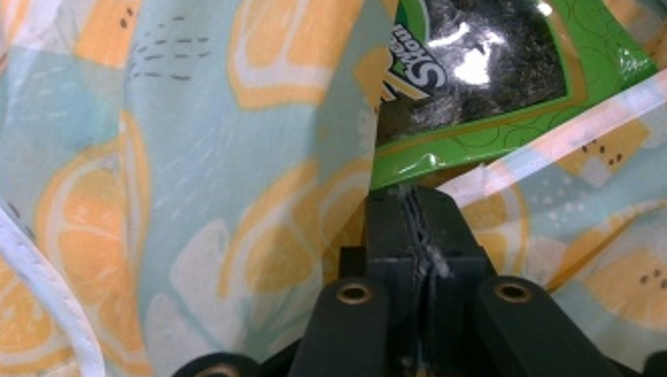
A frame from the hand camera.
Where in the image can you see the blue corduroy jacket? Not visible.
